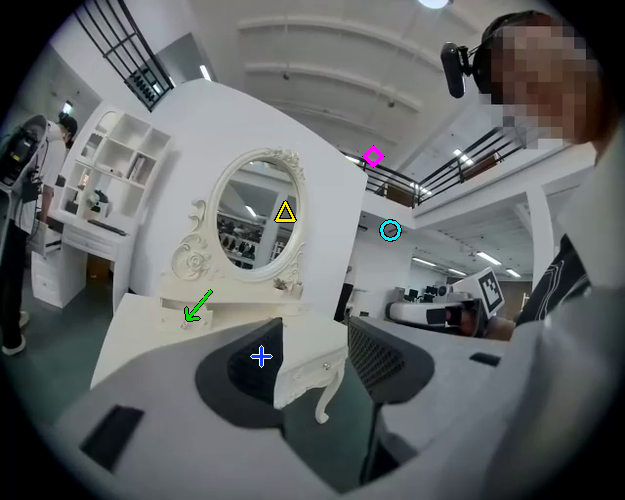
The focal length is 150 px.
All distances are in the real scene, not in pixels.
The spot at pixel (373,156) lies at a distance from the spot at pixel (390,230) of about 2.8 m.
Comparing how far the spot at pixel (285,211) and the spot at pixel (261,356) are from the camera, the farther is the spot at pixel (285,211).
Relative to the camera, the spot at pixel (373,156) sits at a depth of 4.5 m.
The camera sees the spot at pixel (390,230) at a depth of 3.7 m.
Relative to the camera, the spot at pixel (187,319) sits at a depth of 0.3 m.
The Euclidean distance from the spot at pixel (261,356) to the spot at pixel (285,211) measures 0.8 m.
